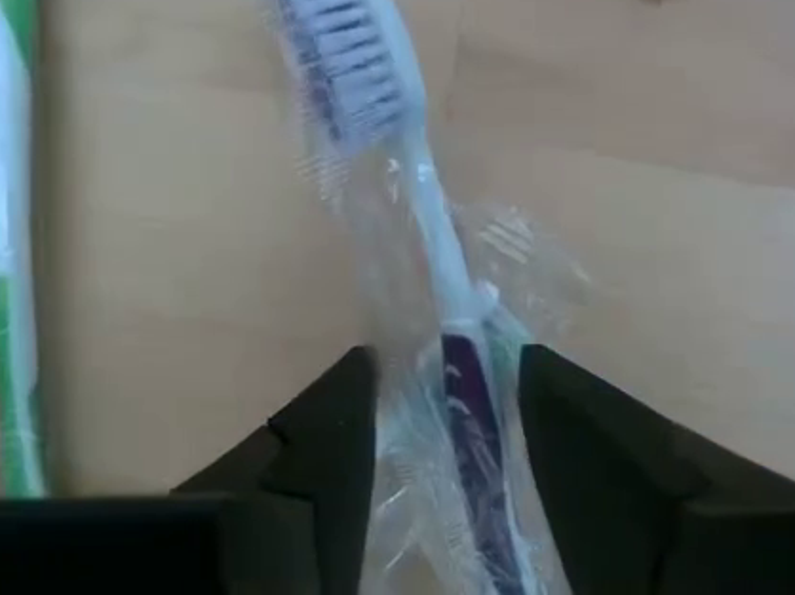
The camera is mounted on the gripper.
From the camera's view, can you rule out the green toothbrush at 8,236 being to the right of the wrapped purple-handled toothbrush at 428,272?
Yes
If the gripper moved sideways into the green toothbrush at 8,236, which side of the gripper, right or left, would lead into the contact, as the camera sees it?
Left
